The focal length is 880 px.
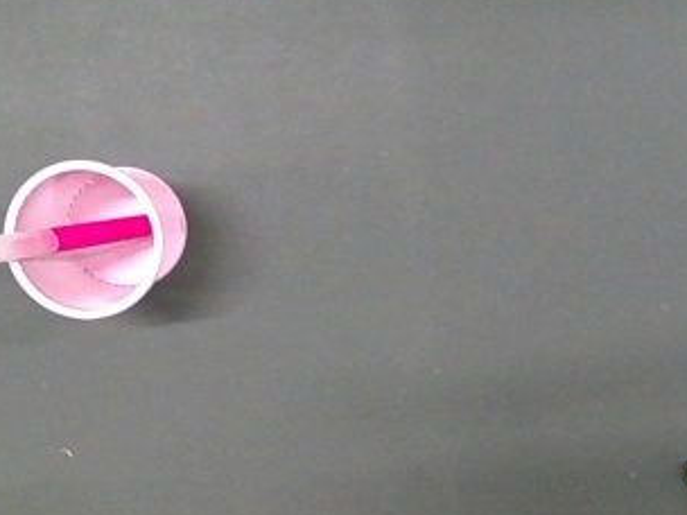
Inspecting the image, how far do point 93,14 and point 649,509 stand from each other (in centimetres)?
51.1

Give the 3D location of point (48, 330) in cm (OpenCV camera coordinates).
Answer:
(-20.3, 5.1, 60.3)

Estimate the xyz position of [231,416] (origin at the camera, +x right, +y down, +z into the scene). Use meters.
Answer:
(-0.078, 0.112, 0.609)

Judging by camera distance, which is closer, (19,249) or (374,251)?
(19,249)

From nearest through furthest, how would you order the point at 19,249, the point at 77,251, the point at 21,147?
1. the point at 19,249
2. the point at 77,251
3. the point at 21,147

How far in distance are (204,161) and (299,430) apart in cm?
19.6

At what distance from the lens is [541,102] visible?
0.585m

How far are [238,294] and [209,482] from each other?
5.38 inches

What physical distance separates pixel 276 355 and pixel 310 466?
8.3cm

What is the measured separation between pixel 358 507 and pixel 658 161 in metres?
0.316

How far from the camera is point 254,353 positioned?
1.981 feet

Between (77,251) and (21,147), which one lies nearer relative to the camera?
(77,251)

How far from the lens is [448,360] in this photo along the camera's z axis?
0.603 meters

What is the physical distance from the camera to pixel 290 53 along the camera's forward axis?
58.3cm

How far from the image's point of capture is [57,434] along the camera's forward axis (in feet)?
2.003

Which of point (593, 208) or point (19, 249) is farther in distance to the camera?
point (593, 208)

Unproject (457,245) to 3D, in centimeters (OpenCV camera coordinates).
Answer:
(7.7, -0.8, 59.5)

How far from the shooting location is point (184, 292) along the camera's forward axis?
59.9cm

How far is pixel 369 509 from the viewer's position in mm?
615

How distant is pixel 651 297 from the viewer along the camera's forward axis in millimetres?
598

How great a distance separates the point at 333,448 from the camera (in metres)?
0.611

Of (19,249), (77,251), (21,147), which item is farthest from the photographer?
(21,147)

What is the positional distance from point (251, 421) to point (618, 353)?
259 mm
